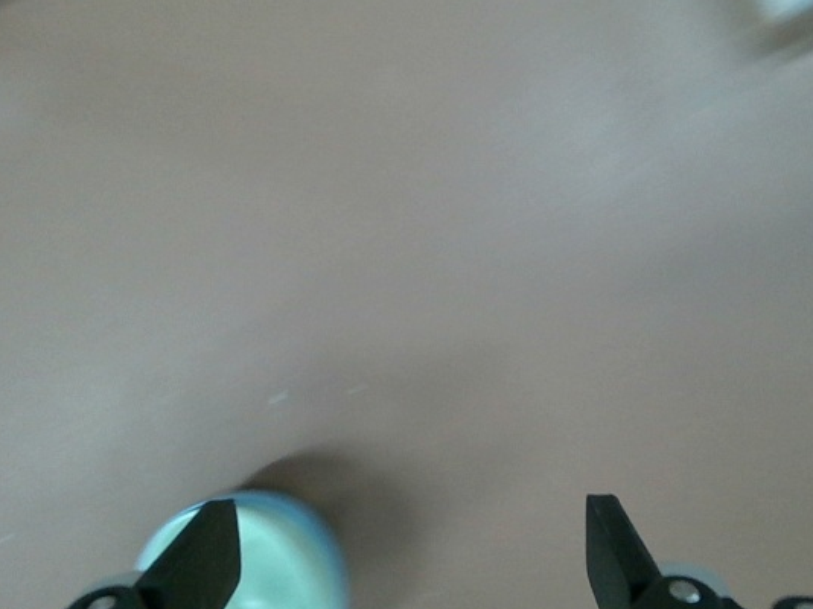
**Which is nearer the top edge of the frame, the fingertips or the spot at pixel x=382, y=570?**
the fingertips

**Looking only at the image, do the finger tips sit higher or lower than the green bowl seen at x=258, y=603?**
higher

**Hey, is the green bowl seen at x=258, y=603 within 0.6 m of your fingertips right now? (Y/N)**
Y

